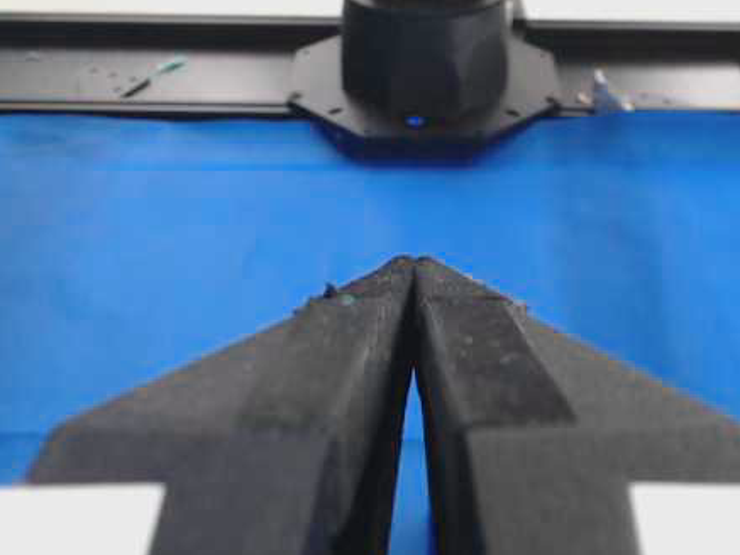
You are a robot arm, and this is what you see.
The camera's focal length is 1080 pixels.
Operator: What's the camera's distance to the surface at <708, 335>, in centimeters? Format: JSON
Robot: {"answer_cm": 59.1}
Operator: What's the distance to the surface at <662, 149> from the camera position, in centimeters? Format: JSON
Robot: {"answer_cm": 75.0}
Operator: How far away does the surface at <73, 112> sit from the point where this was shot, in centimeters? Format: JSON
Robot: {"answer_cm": 78.9}
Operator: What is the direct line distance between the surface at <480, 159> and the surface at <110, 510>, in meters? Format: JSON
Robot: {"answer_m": 0.682}
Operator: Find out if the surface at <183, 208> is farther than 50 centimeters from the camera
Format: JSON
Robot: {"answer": true}
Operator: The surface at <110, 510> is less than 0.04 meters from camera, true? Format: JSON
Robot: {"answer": false}
